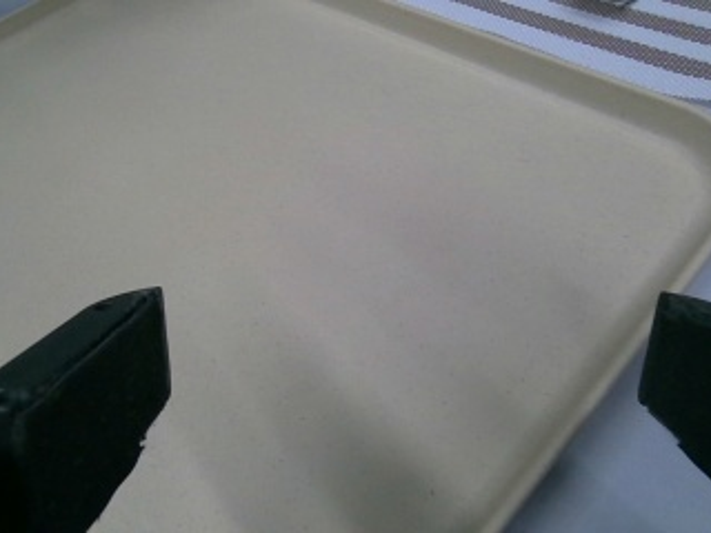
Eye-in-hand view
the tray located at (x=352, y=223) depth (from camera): 6.8 inches
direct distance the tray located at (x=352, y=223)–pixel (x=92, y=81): 7.2 inches
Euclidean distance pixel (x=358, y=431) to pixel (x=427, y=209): 3.1 inches
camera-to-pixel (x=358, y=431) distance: 5.2 inches
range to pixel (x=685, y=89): 7.2 inches
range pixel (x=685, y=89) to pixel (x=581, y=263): 3.7 inches
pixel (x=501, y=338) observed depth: 5.5 inches
